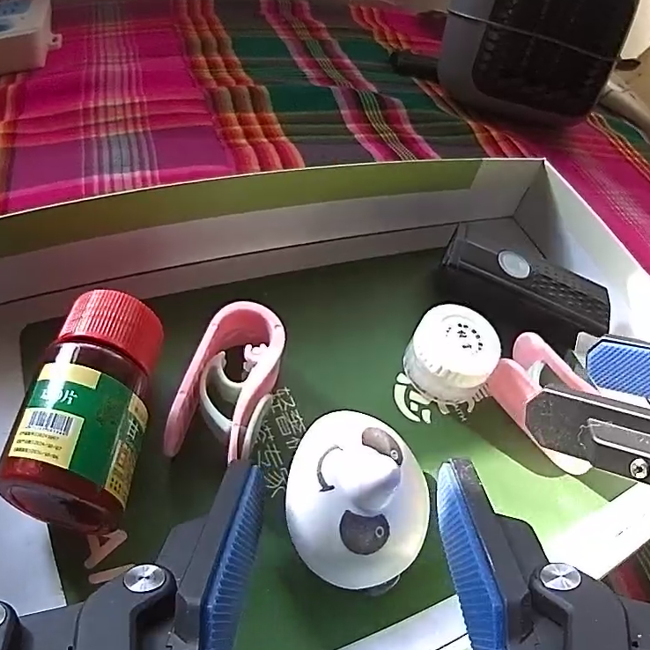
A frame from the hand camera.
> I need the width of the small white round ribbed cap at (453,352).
1.0 inches
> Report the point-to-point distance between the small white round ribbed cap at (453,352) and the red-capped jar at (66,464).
4.3 inches
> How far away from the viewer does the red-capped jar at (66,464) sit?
3.9 inches
